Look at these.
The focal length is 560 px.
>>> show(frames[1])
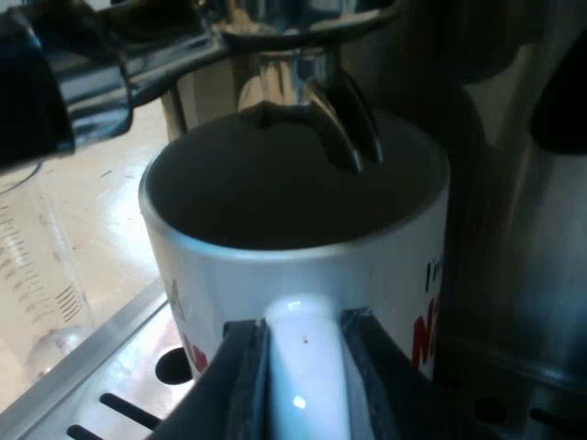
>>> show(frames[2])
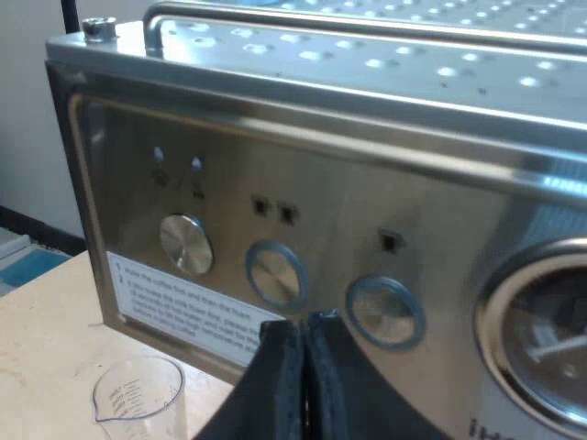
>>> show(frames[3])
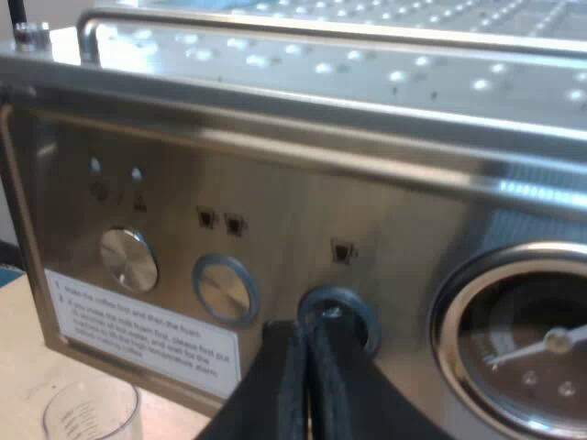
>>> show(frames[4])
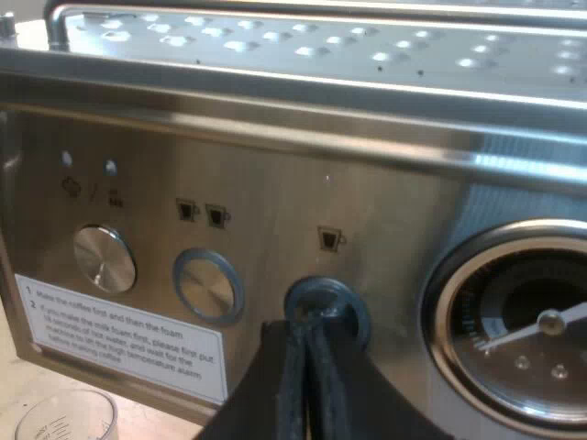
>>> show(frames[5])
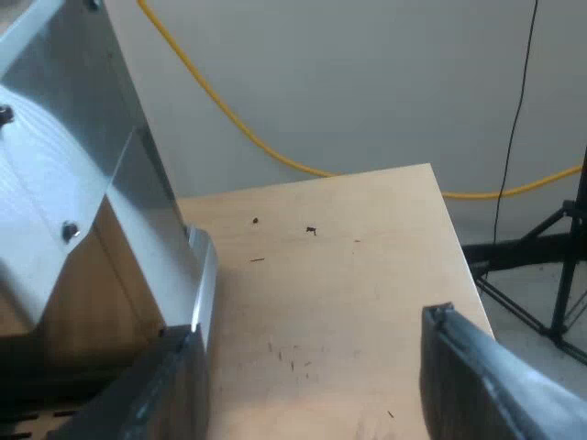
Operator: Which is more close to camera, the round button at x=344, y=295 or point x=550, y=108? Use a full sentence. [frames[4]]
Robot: Between point x=550, y=108 and the round button at x=344, y=295, the nearer to the camera turns out to be point x=550, y=108.
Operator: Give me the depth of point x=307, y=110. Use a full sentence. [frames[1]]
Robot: Along the camera's viewing axis, point x=307, y=110 is 0.135 m out.
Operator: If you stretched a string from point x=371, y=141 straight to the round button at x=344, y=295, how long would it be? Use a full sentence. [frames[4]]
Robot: As the crow flies, point x=371, y=141 to the round button at x=344, y=295 is 0.035 m.
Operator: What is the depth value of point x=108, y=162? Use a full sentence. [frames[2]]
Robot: The camera sees point x=108, y=162 at a depth of 0.162 m.
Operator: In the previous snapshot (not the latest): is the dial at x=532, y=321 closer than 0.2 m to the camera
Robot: yes
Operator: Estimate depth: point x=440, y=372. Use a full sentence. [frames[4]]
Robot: The estimated depth of point x=440, y=372 from the camera is 0.121 m.
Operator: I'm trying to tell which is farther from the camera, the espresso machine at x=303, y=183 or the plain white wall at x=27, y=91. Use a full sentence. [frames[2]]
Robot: Of the two, the espresso machine at x=303, y=183 and the plain white wall at x=27, y=91, the farther is the plain white wall.
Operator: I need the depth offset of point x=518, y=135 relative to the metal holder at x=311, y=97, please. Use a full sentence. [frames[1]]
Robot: Along the optical axis, point x=518, y=135 is offset behind the metal holder at x=311, y=97 by 0.031 m.
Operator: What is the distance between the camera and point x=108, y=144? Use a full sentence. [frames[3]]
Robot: The range from the camera to point x=108, y=144 is 0.134 m.
